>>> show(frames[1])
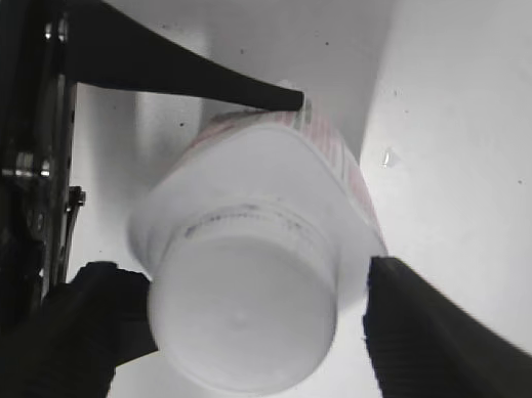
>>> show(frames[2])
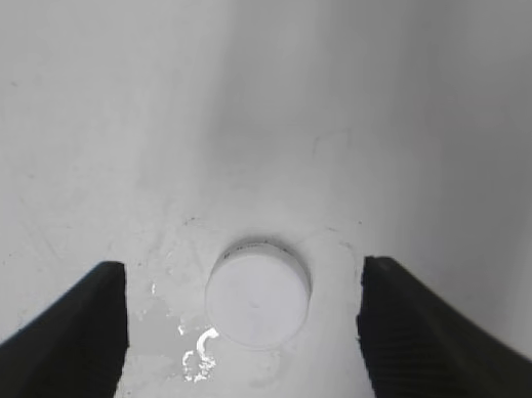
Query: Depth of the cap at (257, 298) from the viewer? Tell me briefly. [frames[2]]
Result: Approximately 17.9 cm.
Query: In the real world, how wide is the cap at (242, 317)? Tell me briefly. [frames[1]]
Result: Around 4.0 cm across.
